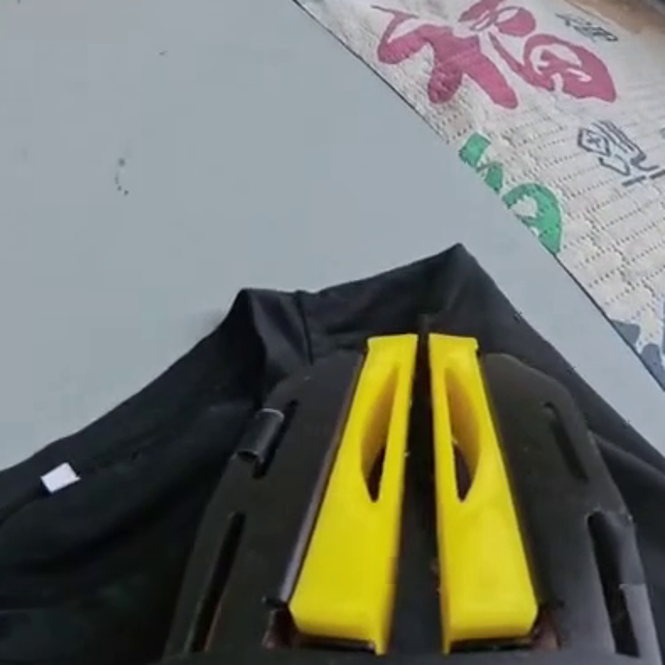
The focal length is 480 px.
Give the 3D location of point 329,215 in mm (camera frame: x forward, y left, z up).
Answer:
(293, 3, 73)

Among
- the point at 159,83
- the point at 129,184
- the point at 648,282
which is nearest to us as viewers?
the point at 648,282

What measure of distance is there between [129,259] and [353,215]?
142mm

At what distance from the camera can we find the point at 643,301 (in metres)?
0.262

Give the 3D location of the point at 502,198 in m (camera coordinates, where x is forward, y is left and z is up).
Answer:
(0.306, -0.115, 0.094)

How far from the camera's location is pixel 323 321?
0.765 feet

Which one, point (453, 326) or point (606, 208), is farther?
point (606, 208)

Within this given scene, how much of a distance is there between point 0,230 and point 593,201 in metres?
0.437

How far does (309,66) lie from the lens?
0.389 m

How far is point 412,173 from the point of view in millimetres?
311

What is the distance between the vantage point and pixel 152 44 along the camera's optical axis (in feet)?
1.416

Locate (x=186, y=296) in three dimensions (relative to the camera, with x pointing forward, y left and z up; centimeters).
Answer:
(26.7, 8.3, 2.0)

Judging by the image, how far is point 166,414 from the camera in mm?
223

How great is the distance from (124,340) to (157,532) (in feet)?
0.351

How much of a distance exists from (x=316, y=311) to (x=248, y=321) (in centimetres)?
3.3

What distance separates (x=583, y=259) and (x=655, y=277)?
0.056m

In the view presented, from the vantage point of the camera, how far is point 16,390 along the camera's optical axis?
0.792ft

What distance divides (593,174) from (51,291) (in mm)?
392

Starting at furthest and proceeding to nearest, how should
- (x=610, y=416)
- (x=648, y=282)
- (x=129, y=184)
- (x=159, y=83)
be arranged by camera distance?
(x=159, y=83), (x=129, y=184), (x=648, y=282), (x=610, y=416)

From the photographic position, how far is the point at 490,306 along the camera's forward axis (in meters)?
0.226

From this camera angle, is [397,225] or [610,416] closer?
[610,416]

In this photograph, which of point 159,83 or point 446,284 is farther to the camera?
point 159,83

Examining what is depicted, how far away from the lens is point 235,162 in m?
0.322
